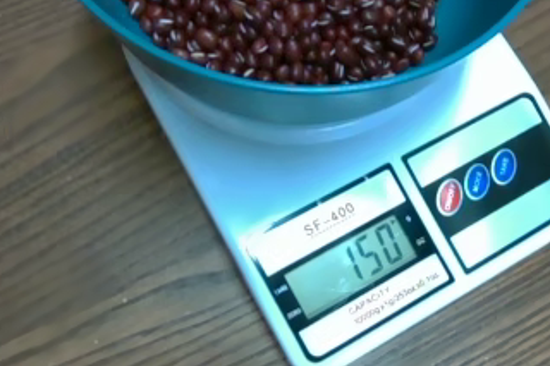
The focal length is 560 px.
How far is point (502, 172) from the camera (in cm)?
23.9
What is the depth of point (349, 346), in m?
0.219
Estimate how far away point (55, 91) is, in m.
0.245
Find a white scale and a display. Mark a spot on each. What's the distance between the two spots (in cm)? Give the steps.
White scale: at (378, 210), depth: about 22.8 cm
Display: at (349, 268), depth: about 22.4 cm
Offset across the image: about 2.6 cm
Depth offset = 22.8 - 22.4 = 0.4 cm
Total distance = sqrt(offset across the image^2 + depth offset^2) = sqrt(2.6^2 + 0.4^2) = 2.6 cm
